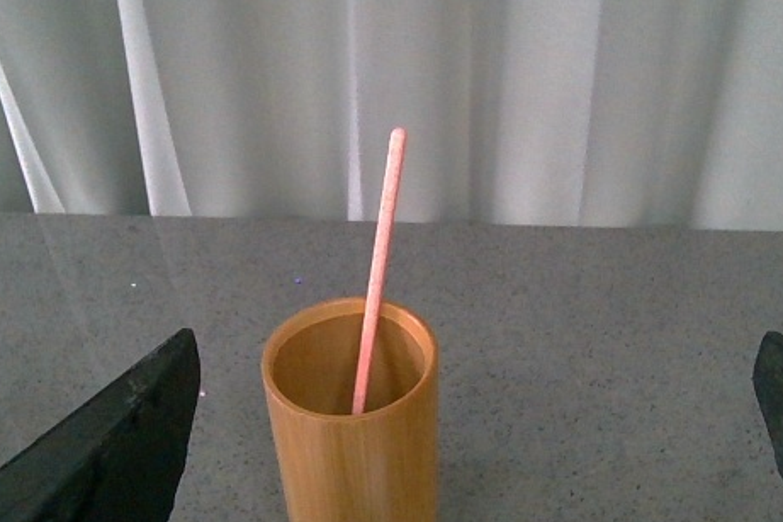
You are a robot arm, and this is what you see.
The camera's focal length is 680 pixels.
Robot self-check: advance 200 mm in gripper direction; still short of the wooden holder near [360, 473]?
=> no
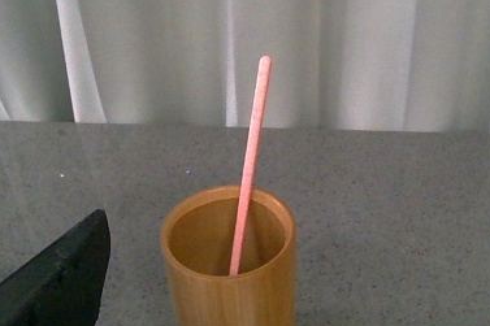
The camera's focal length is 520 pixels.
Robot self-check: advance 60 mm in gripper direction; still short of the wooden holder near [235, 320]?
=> yes
